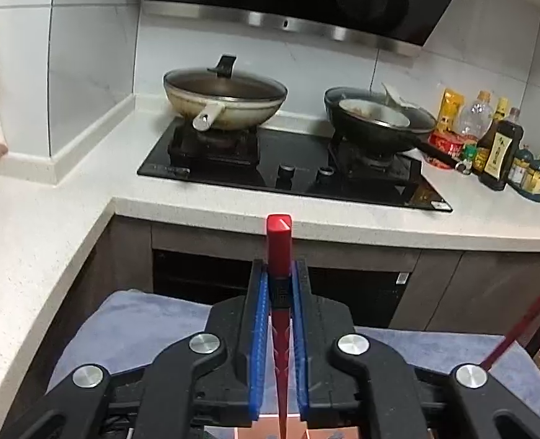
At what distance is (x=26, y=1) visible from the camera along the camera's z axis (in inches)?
20.18

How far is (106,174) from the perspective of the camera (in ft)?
2.55

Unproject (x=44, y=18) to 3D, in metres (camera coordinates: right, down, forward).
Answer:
(-0.419, -0.350, 0.535)

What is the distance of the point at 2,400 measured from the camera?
0.32 metres

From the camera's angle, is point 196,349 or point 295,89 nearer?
point 196,349

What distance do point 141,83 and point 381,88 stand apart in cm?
81.7

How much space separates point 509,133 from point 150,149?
1056 millimetres

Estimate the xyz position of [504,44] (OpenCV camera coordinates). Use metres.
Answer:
(0.887, -0.626, 1.120)

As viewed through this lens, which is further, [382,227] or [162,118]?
[162,118]

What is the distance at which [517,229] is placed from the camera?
0.86 meters

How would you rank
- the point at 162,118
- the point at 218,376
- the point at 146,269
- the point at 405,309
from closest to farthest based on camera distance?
1. the point at 218,376
2. the point at 146,269
3. the point at 405,309
4. the point at 162,118

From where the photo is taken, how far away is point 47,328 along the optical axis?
450 mm

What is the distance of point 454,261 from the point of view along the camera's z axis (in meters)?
0.85

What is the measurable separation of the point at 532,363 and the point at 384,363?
0.66 m

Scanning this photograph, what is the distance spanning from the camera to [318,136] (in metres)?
1.21

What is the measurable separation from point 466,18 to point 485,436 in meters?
1.42

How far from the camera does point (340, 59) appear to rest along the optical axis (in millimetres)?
1151
